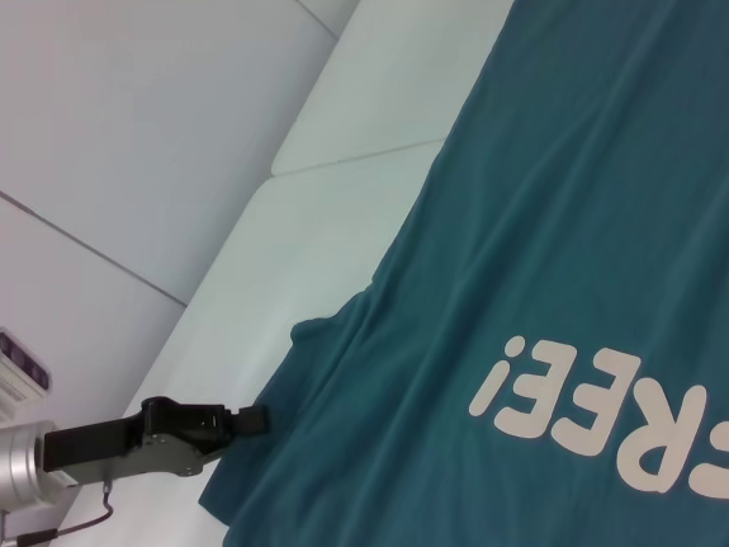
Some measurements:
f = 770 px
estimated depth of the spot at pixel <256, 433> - 56 cm
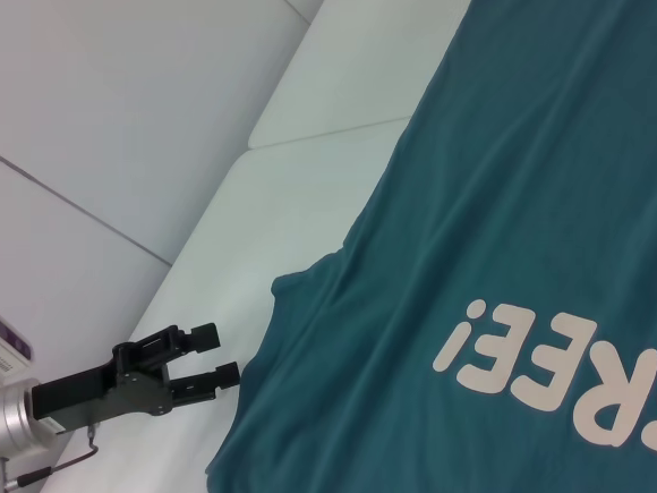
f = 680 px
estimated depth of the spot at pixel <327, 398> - 48 cm
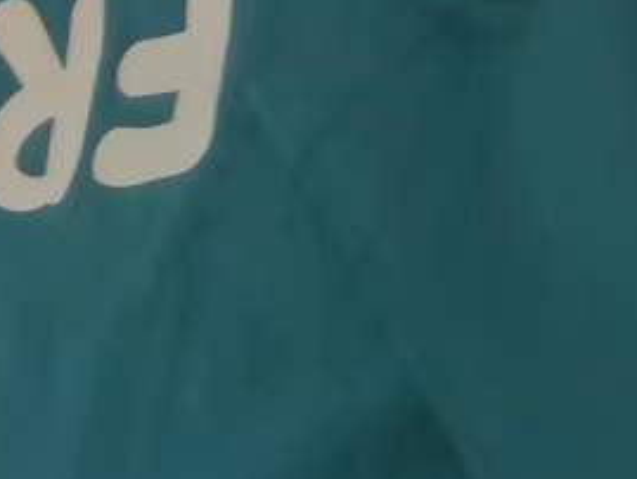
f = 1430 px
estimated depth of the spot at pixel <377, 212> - 26 cm
